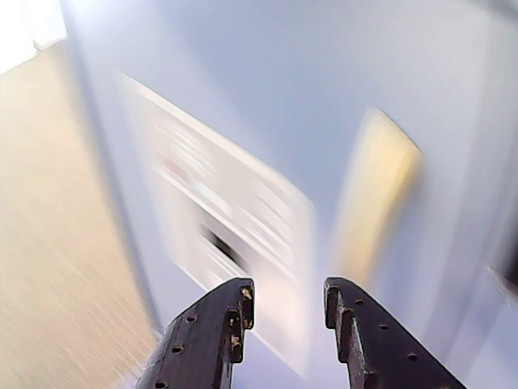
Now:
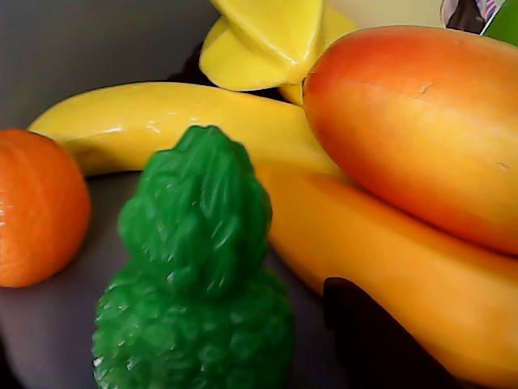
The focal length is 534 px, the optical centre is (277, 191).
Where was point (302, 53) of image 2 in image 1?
out of view
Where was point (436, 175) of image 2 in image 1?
out of view
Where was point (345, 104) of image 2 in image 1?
out of view
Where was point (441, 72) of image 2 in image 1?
out of view
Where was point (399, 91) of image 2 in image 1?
out of view
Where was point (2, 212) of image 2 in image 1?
out of view
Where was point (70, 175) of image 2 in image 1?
out of view
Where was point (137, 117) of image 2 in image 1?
out of view
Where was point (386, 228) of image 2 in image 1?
out of view
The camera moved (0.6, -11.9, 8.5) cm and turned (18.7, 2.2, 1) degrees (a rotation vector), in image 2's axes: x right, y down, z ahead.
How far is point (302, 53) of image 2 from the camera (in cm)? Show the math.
Match in image 1: out of view, so can't triangulate
Estimated depth: about 20.8 cm
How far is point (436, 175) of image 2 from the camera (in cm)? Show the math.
Match in image 1: out of view, so can't triangulate
Estimated depth: about 12.6 cm
